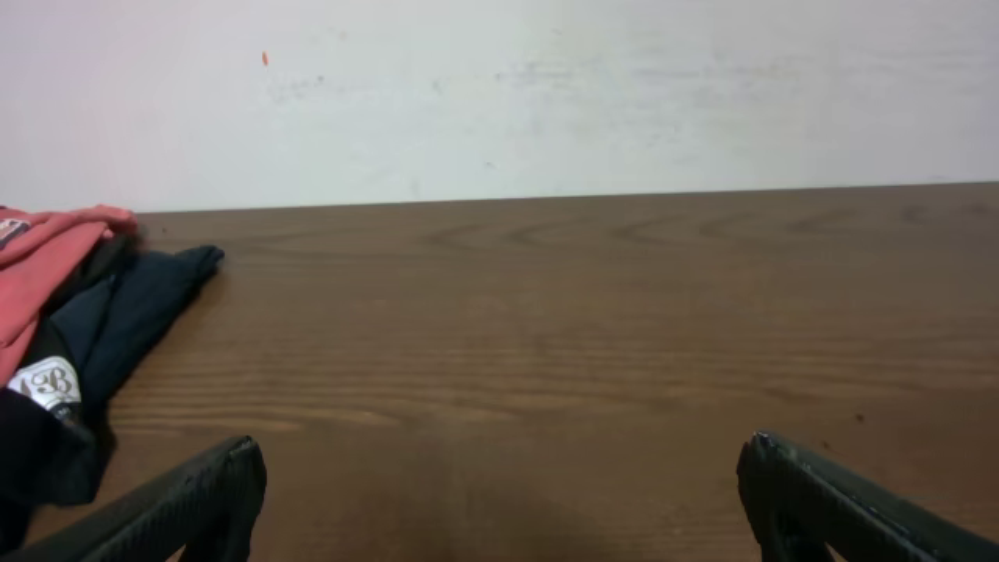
### Along the approach vector, what's the offset from the TCP to the white label located at (42, 381)?
A. 10.5in
B. 6.7in
B

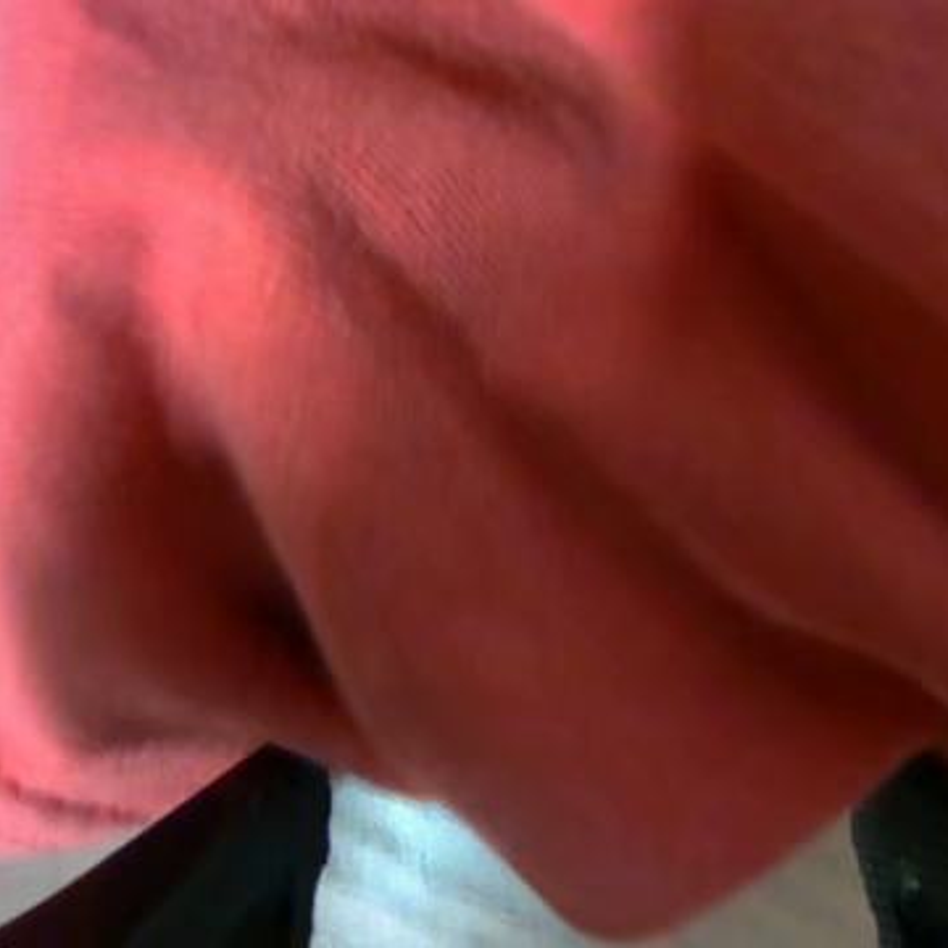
### Along the approach vector, what's the offset from the TCP to the cloth located at (770, 369)?
0.3in.

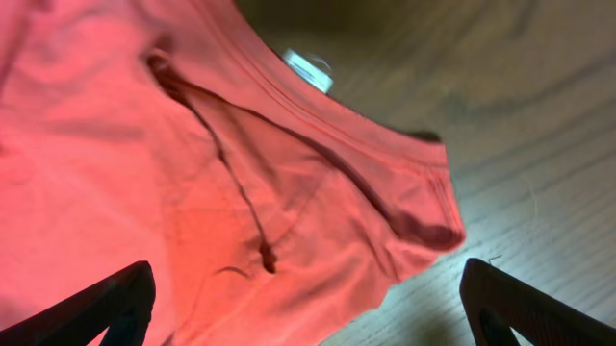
### Along the approach vector, what's the offset from the TCP to the cloth located at (281, 205)?
A. 5.0in
B. 10.8in
C. 2.3in
A

